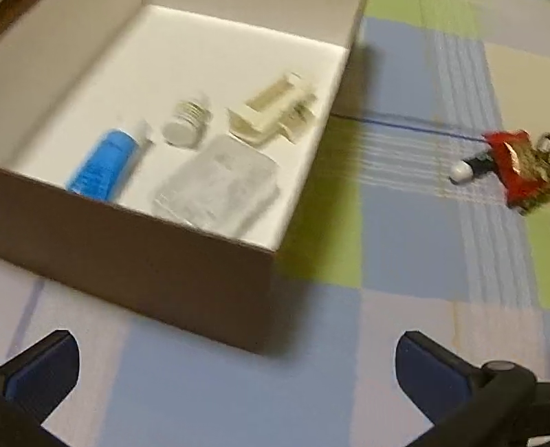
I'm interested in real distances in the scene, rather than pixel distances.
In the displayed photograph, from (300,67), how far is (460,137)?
16.8cm

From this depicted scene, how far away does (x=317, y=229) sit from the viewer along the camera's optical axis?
0.38 metres

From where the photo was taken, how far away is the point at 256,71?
47.6cm

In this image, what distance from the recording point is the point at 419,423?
0.30 metres

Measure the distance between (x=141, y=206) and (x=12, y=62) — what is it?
0.501 feet

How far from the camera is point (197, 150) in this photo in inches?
16.26

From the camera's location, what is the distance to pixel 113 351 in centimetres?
30.7

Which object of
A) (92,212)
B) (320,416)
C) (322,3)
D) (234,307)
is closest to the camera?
(92,212)

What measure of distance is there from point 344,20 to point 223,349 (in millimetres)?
345

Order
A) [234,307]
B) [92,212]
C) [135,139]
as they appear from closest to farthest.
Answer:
1. [92,212]
2. [234,307]
3. [135,139]

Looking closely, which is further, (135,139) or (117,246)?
(135,139)

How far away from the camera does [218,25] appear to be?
517 mm

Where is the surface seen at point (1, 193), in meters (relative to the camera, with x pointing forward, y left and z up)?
(0.256, 0.152, 0.016)

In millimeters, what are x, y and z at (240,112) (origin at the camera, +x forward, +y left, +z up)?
(408, 27, 90)

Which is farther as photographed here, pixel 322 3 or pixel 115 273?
pixel 322 3

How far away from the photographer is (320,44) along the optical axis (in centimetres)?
51.1

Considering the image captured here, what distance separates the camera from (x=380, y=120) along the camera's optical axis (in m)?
0.46

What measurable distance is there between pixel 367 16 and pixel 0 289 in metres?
0.48

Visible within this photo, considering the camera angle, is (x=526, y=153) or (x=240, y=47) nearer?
(x=526, y=153)

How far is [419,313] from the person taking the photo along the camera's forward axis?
34.6 centimetres

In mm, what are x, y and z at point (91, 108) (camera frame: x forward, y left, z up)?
(433, 164, 103)

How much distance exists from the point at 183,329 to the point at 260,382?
0.06 meters

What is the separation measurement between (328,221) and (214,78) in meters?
0.18
